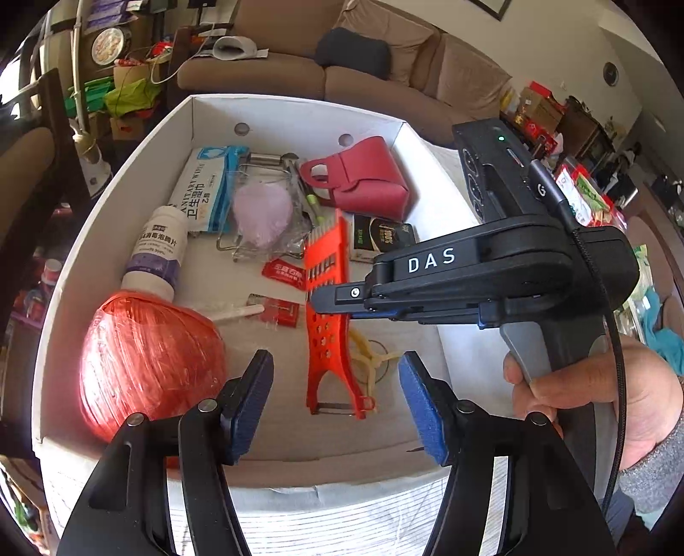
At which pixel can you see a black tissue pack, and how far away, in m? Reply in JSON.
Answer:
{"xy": [380, 241], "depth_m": 0.276}

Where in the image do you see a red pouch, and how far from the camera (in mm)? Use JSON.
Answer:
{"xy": [364, 180], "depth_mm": 287}

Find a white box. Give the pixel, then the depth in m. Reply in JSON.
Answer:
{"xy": [128, 180], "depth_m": 0.148}

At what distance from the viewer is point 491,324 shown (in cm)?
11.2

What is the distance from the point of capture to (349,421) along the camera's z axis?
0.192m

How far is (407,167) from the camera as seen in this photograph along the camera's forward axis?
1.050 feet

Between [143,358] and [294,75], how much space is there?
1084 millimetres

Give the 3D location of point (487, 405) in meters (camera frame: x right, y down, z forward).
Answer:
(0.129, 0.103, 0.181)

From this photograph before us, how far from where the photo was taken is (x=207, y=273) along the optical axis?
0.728 ft

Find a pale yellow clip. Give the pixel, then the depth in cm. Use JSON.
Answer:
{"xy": [372, 355], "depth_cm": 21.7}

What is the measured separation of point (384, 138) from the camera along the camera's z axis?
1.116 ft

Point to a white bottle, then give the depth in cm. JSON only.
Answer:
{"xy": [156, 256], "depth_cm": 17.1}

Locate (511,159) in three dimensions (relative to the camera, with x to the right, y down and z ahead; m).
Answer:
(0.087, -0.062, 0.098)

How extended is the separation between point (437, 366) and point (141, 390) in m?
0.245

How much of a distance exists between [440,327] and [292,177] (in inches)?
9.79

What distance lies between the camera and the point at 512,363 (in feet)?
0.334

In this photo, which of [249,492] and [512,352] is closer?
[249,492]

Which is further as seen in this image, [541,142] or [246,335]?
[541,142]

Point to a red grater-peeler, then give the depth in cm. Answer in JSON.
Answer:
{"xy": [329, 324], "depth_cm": 17.5}

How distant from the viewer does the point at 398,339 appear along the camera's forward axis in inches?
9.74

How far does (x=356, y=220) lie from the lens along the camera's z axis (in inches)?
11.38

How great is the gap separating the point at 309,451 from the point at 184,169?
334 millimetres

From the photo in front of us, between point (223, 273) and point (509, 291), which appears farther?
point (223, 273)
